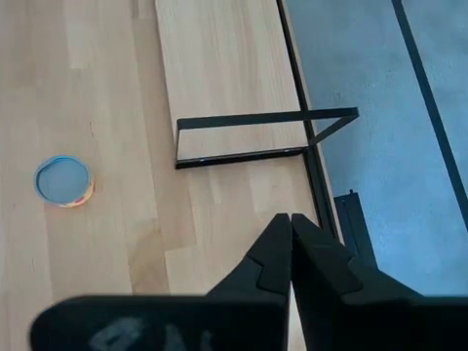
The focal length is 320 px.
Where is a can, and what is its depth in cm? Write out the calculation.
Pixel: (62, 178)
Endpoints: (64, 155), (64, 207)
Span in the image = 207 - 155 = 52 px
Actual span ≈ 6.7 cm
Distance = focal length * actual span / span in the image = 320 * 6.7 / 52 = 41.2 cm
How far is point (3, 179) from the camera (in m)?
0.407
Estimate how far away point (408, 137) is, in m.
1.668
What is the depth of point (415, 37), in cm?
185.3
